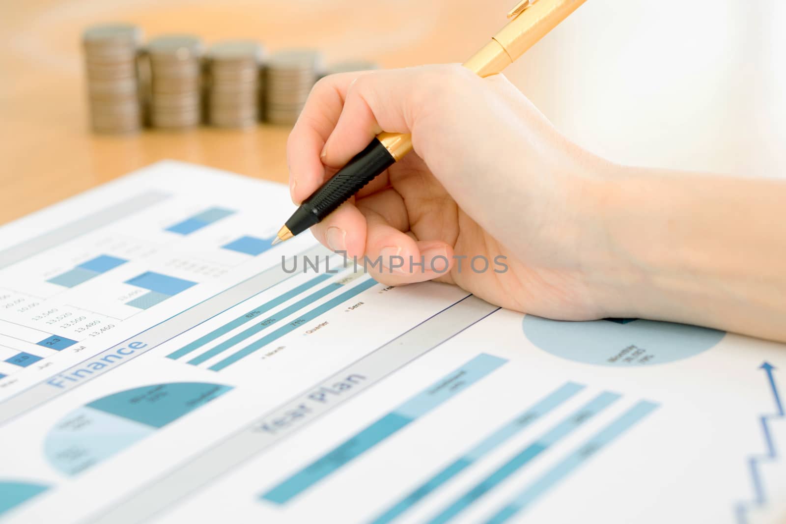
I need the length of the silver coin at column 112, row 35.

At full length, the silver coin at column 112, row 35 measures close to 0.023 m.

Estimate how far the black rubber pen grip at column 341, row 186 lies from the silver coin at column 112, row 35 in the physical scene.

The silver coin at column 112, row 35 and the black rubber pen grip at column 341, row 186 are 0.187 m apart.

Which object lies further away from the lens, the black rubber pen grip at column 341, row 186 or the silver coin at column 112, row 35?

Measured from the camera, the farther of the black rubber pen grip at column 341, row 186 and the silver coin at column 112, row 35 is the silver coin.

